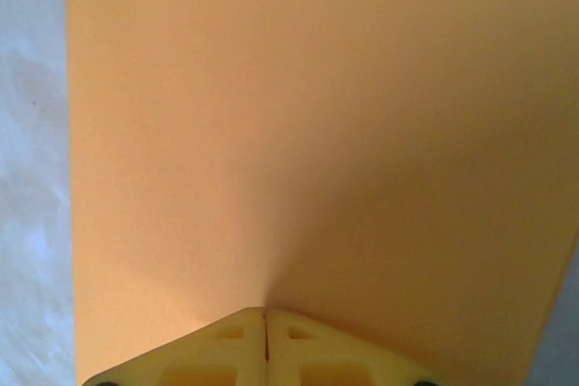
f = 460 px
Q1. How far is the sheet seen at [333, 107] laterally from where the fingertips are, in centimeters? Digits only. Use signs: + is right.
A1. 1.1

